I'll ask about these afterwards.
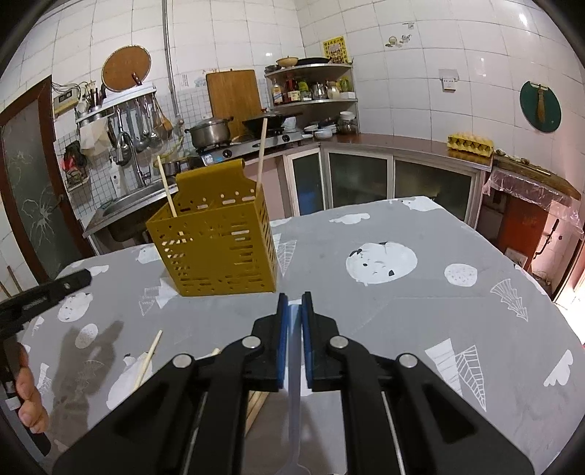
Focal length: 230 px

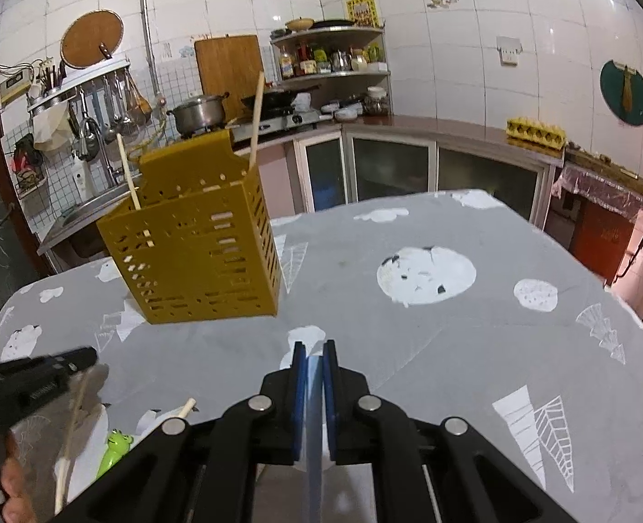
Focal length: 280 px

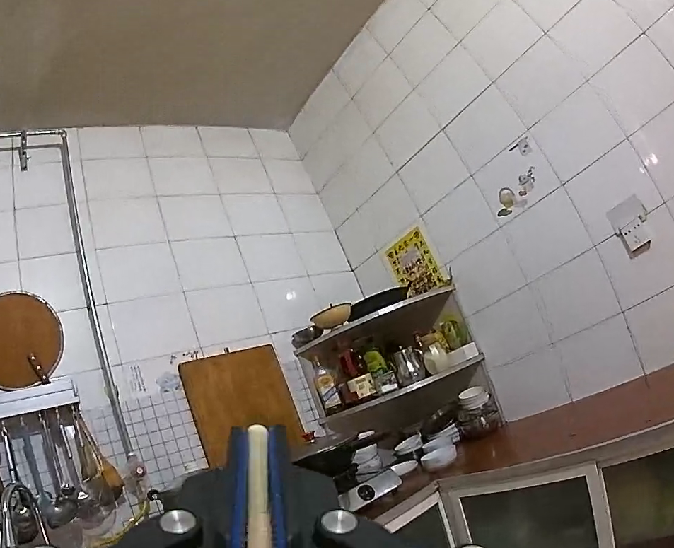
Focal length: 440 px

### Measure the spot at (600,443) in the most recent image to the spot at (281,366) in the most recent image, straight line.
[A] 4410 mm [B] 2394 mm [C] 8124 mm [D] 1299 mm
D

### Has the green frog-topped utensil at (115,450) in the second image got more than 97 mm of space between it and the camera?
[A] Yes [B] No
A

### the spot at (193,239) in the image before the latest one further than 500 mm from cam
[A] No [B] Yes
A

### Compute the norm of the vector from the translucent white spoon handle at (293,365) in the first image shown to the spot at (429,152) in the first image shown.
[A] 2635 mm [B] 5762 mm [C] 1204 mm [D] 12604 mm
C

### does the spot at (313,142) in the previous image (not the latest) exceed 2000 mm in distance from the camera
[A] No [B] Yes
A

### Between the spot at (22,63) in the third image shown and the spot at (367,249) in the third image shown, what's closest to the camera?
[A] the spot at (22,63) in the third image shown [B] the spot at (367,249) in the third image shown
A

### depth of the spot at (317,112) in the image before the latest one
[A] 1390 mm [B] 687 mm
A

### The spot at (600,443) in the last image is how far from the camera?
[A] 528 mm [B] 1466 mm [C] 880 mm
C

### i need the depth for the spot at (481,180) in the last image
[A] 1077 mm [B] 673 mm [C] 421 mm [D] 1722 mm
D

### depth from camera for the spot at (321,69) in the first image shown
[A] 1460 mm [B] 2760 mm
A

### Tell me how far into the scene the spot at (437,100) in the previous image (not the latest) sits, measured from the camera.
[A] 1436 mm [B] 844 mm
A

